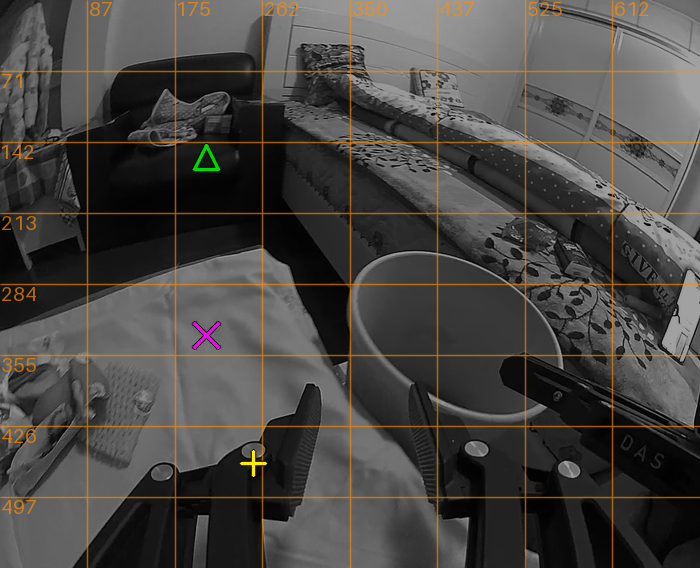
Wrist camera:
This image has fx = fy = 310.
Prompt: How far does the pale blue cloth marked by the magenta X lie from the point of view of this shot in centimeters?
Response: 25.8 centimeters

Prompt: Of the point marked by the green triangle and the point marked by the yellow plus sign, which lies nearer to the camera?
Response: The point marked by the yellow plus sign

